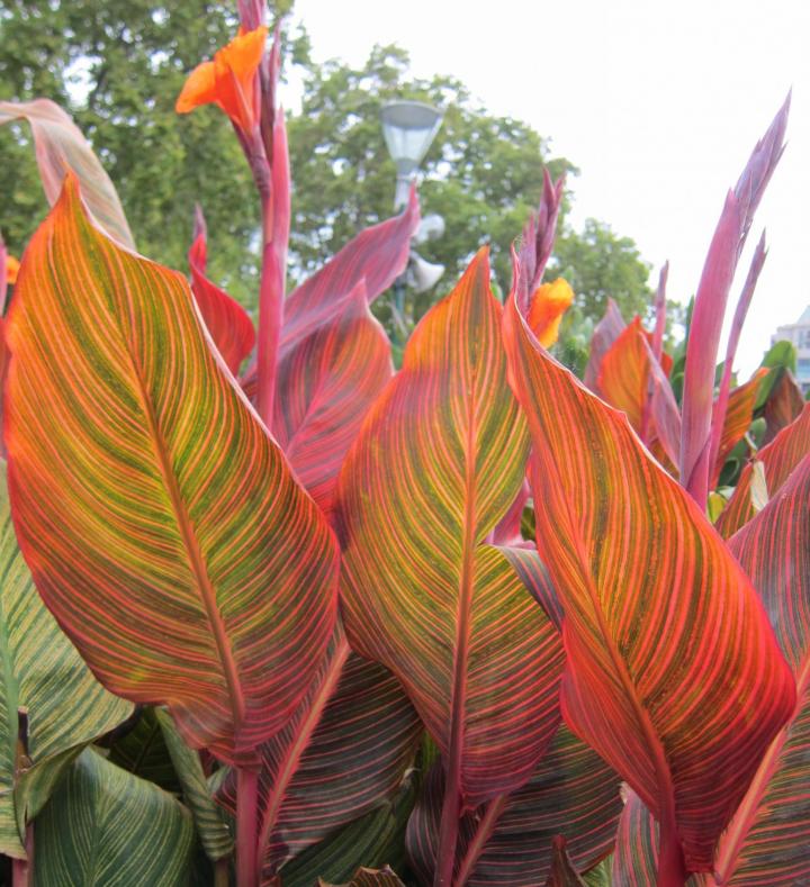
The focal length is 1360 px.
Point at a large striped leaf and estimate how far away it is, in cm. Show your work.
Location: (447, 558)
Endpoints: (429, 315), (447, 881)
Size in pixels = √((447 - 429)² + (881 - 315)²) = 566 px
Actual size ≈ 44.1 cm
Distance = focal length · actual size / size in pixels = 1360 · 44.1 / 566 = 106.0 cm
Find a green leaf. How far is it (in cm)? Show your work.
Location: (111, 831)
Endpoints: (36, 822), (194, 841)
Size in pixels = √((194 - 36)² + (841 - 822)²) = 159 px
Actual size ≈ 13.3 cm
Distance = focal length · actual size / size in pixels = 1360 · 13.3 / 159 = 113.8 cm
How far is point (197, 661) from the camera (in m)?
1.03
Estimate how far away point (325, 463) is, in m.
1.36
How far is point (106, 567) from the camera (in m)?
0.99
